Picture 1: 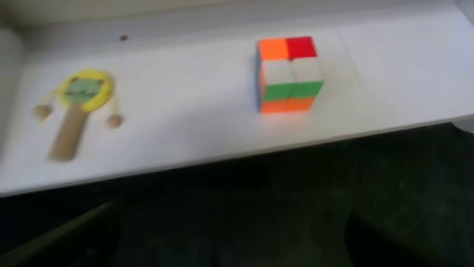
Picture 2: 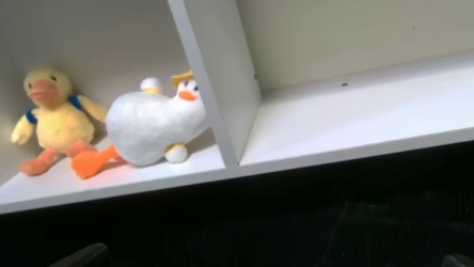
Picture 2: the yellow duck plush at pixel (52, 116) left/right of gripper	Left
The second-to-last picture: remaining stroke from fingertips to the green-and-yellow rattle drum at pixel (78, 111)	14.9 centimetres
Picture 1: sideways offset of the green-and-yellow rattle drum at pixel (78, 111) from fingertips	Left: 16.2 centimetres
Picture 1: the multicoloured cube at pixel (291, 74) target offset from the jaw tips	Right: 4.5 centimetres / up: 2.1 centimetres / forward: 13.7 centimetres
